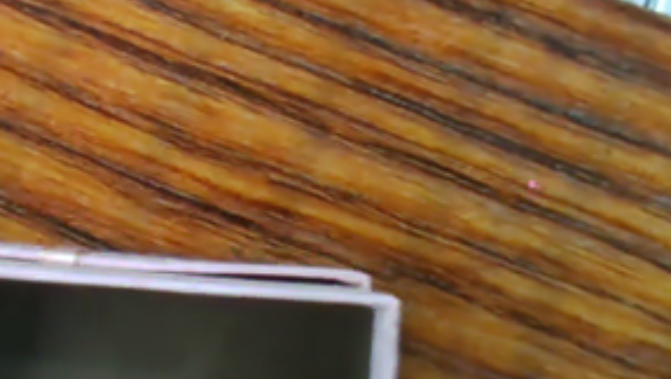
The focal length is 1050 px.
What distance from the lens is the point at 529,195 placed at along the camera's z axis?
318 millimetres

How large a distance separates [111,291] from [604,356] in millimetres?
143

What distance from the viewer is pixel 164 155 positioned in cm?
30.0

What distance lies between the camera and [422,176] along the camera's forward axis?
312mm

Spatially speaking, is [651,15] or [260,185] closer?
[260,185]

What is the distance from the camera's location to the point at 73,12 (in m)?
0.296

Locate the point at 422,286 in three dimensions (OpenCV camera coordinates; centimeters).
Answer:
(2.5, 2.8, 31.1)

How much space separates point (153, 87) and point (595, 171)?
131 mm

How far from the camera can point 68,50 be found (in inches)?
11.64

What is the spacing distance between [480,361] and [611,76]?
92mm

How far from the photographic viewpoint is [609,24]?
323 millimetres

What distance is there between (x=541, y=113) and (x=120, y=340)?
5.44 inches

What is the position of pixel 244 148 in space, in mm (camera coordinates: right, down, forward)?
(-26, -12, 304)

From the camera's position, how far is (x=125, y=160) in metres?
0.298

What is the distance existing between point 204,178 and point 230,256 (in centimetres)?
2.3

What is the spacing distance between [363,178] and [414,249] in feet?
0.082

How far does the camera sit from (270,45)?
12.04 inches

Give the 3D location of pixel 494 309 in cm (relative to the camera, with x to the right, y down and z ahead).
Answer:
(4.5, 3.5, 31.5)

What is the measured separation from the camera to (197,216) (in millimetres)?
301

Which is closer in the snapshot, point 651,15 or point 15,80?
point 15,80

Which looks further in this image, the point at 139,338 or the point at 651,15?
the point at 651,15
